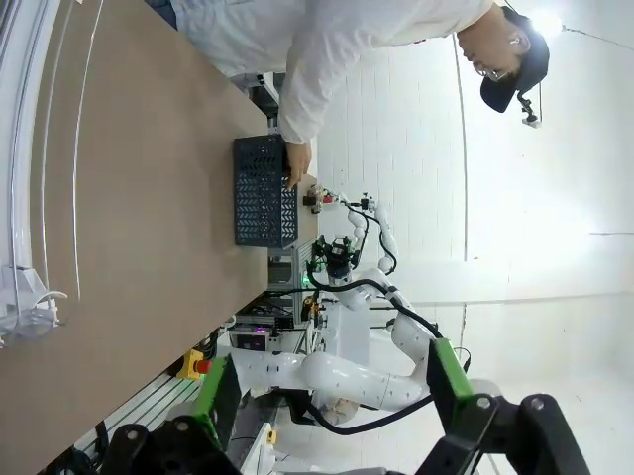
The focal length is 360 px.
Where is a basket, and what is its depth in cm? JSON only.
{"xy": [264, 207], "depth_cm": 87.3}
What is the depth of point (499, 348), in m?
4.102
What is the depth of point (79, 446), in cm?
46.0
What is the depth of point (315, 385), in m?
0.942
